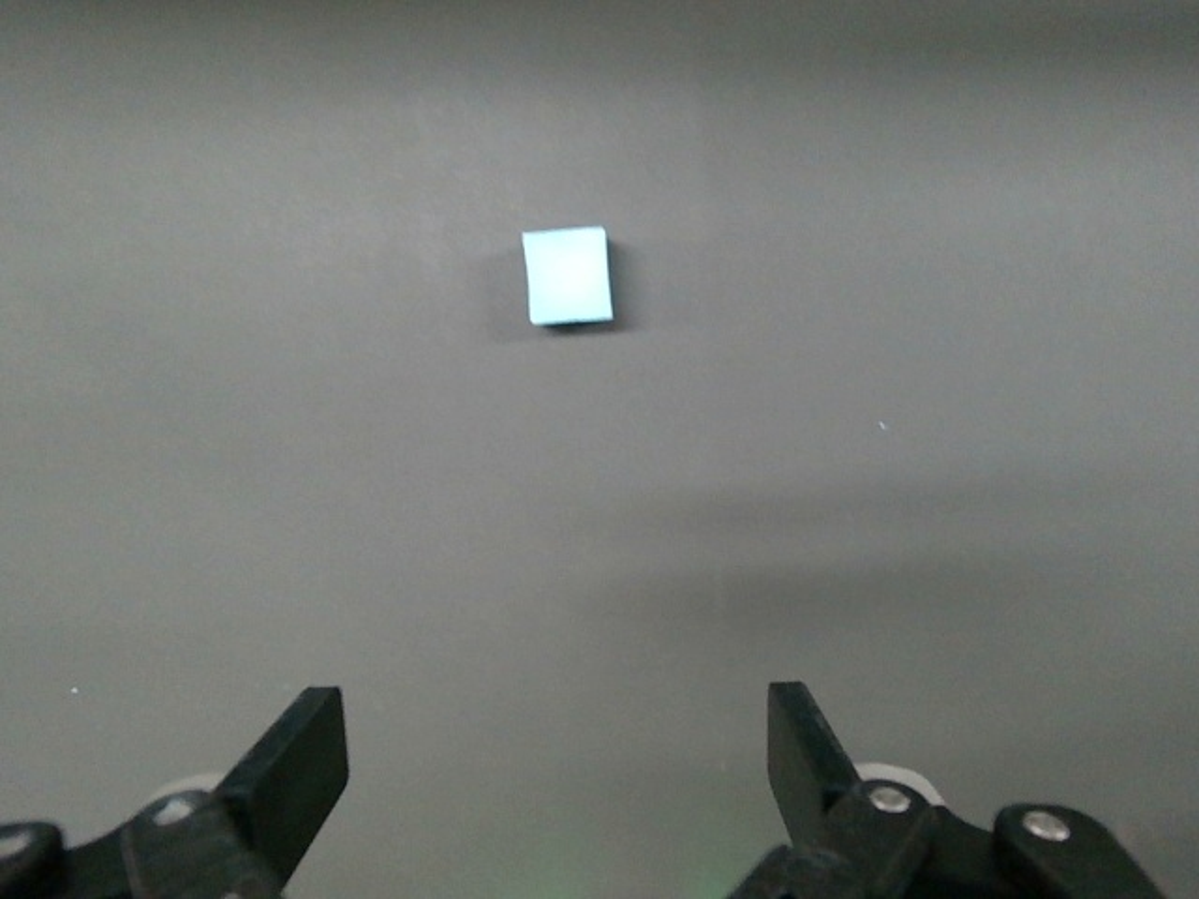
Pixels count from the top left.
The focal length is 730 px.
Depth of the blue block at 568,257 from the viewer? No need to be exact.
Somewhere near 51 cm.

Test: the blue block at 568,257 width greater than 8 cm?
No.

